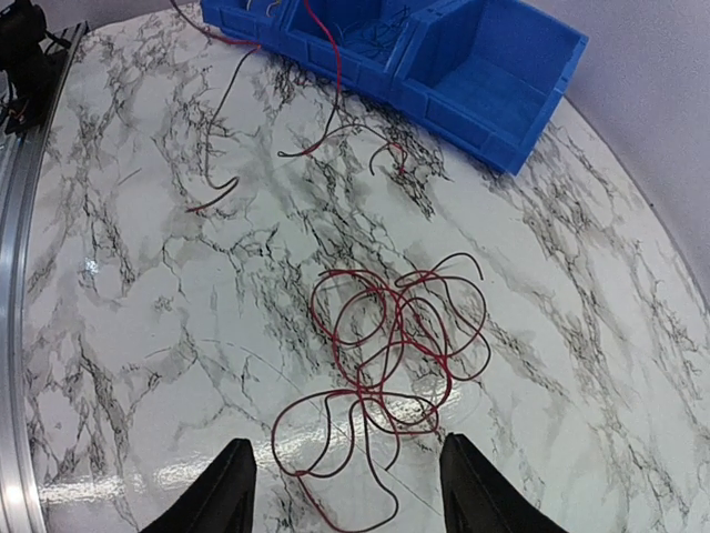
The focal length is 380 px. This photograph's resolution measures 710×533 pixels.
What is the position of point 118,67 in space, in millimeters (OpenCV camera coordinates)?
(-323, -279, 427)

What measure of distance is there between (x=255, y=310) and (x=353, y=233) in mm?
103

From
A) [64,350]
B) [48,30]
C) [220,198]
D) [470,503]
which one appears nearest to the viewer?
[470,503]

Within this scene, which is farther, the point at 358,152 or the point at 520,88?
the point at 520,88

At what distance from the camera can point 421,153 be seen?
1.229ft

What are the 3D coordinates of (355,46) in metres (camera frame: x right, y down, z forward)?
(0.013, -0.294, 0.461)

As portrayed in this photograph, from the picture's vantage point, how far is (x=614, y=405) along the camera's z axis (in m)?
0.263

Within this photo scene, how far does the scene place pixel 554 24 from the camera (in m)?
0.374

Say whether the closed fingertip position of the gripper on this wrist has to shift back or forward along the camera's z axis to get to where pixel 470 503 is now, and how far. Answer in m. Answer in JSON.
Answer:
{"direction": "back", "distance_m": 0.023}

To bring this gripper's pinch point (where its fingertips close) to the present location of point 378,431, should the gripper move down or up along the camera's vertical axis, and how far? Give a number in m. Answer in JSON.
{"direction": "down", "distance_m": 0.064}

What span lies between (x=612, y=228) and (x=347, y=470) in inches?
14.57

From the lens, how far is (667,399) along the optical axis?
0.876ft

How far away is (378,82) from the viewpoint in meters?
0.361

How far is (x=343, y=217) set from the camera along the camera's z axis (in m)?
0.328

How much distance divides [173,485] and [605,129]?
64.8cm

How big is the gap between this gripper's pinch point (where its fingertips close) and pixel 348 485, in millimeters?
166

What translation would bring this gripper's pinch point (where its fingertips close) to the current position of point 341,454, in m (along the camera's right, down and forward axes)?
(-0.004, 0.077, 0.144)

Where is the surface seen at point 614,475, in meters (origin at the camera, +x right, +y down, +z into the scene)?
(0.227, 0.179, 0.234)

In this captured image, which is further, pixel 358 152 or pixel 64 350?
pixel 358 152

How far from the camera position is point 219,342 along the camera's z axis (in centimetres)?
26.8

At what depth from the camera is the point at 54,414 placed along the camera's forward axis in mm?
223

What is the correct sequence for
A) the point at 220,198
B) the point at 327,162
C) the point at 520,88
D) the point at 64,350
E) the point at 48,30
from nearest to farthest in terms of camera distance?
1. the point at 64,350
2. the point at 220,198
3. the point at 327,162
4. the point at 520,88
5. the point at 48,30

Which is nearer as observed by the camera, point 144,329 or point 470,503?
point 470,503

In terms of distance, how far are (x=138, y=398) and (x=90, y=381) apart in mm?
45

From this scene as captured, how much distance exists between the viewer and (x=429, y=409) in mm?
257

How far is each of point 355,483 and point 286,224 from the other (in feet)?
0.689

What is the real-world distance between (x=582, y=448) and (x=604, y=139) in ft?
1.403
